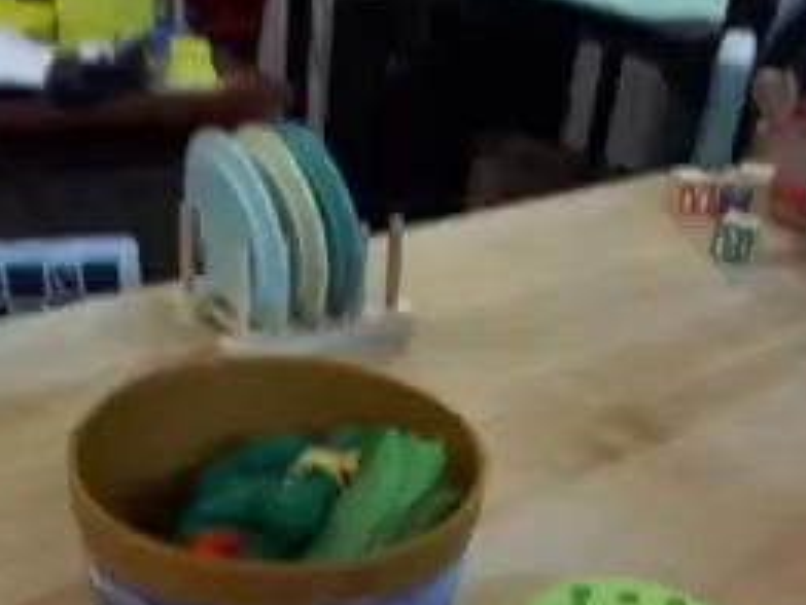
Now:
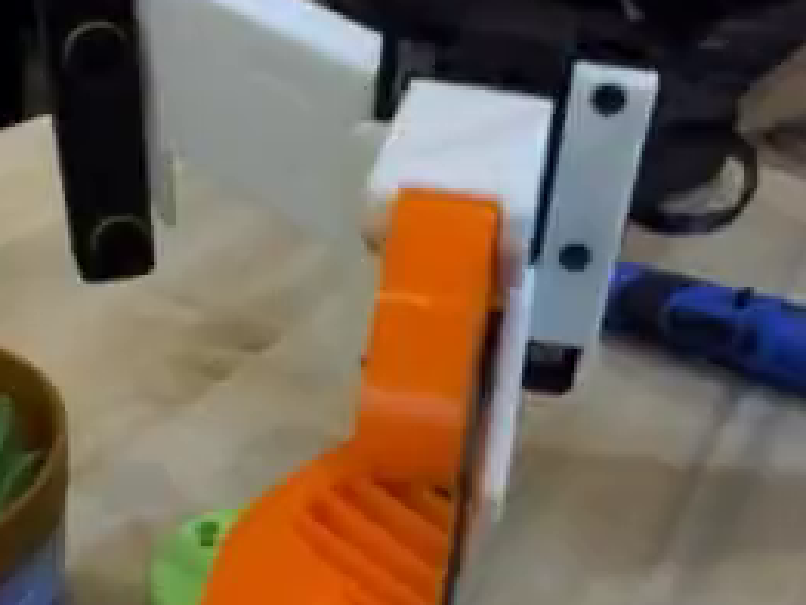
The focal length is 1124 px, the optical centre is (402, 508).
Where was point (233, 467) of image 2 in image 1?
[611, 545]
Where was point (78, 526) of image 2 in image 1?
[472, 566]
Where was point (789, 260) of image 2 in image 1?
out of view
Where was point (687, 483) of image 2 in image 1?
out of view
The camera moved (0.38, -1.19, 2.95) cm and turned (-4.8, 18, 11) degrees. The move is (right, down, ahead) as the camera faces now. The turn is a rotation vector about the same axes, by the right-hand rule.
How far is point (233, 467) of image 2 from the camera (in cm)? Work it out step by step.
In image 1: (611, 545)
Lens distortion: small
Without the rotation = (611, 545) rotated by (4.8, -18, -11) degrees = (251, 444)
Disparity in y = 444 − 467 = -23 px
Pixels from centre = 444 − 508 = -64 px
Depth = (focal length × move down − pixels from centre × move ahead) ÷ disparity = (1124 × (-1.19) − (-64) × 2.95) ÷ (-23) = (-1337.56 − (-188.8)) ÷ (-23) = -1148.76 ÷ (-23) = 49.9 cm
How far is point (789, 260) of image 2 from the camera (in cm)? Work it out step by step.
In image 1: out of view, so can't triangulate
Estimated depth ≈ 76.4 cm
